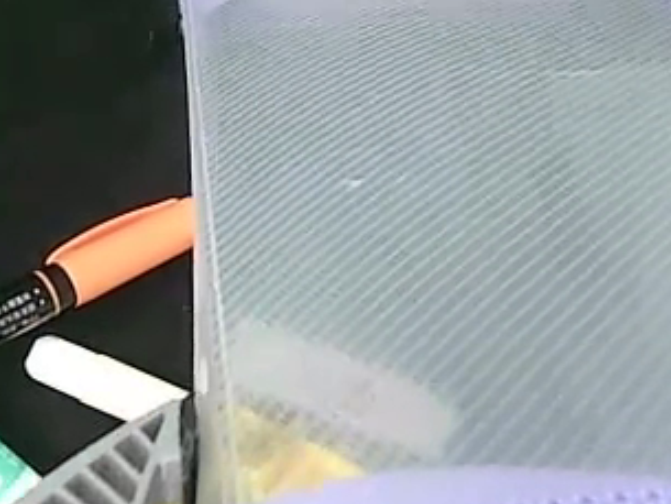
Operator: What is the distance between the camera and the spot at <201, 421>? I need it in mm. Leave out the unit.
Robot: 135
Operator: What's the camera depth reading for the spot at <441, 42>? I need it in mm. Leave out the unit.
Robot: 260
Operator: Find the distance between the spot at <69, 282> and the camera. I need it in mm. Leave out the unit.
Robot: 233
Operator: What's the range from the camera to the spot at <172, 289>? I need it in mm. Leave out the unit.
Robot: 255
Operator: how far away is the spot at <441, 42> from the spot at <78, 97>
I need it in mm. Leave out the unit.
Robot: 95
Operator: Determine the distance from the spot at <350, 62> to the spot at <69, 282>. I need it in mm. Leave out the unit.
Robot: 88
